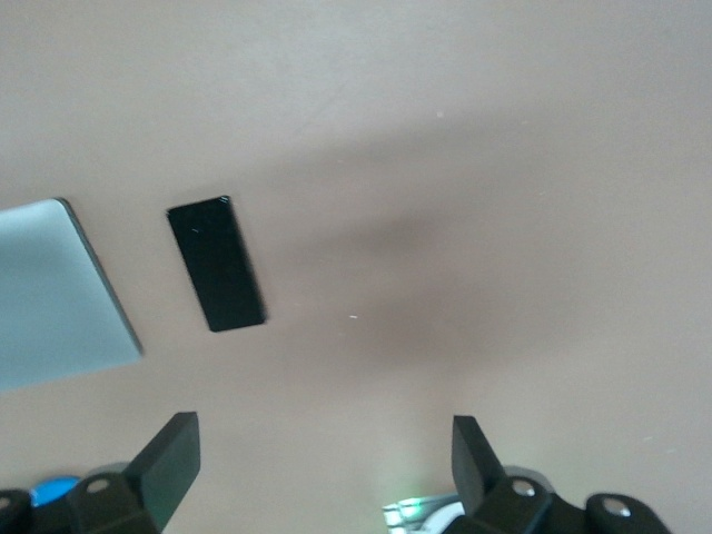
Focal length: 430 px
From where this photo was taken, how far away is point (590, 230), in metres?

0.494m

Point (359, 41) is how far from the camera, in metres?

0.414m

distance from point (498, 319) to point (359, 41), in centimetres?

35.4cm

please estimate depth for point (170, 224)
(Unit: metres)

0.476m

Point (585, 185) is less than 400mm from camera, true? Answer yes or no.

no

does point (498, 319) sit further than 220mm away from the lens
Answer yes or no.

yes

